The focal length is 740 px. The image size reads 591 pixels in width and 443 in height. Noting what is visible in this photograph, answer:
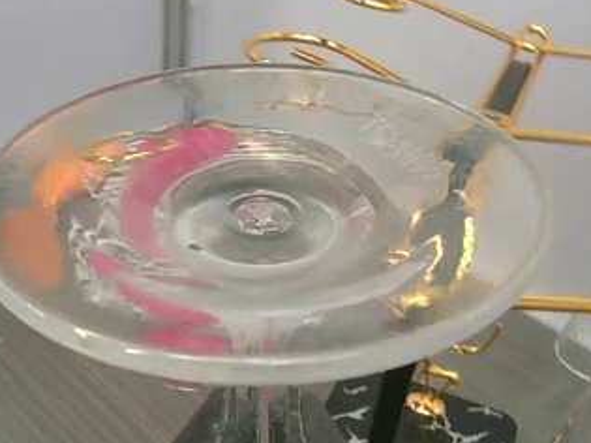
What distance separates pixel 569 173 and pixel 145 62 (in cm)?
57.8

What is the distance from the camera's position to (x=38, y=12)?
872 millimetres

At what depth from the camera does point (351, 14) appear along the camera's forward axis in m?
0.806

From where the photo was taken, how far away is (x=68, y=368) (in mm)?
570

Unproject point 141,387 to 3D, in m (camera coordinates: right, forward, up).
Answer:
(-0.120, 0.560, -0.129)

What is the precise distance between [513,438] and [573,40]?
1.097 ft

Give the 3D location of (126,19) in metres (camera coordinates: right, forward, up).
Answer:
(-0.213, 0.959, 0.251)

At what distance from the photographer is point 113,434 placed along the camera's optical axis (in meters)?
0.515

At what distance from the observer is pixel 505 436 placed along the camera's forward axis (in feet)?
1.741

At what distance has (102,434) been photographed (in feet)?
1.685

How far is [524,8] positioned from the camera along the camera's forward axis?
66.6cm

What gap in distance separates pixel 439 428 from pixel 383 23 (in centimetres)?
42.9

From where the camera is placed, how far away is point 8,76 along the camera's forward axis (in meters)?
0.877

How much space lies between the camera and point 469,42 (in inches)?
28.06

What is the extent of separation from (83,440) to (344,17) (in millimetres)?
520

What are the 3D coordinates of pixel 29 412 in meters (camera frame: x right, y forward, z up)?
(-0.197, 0.524, -0.140)
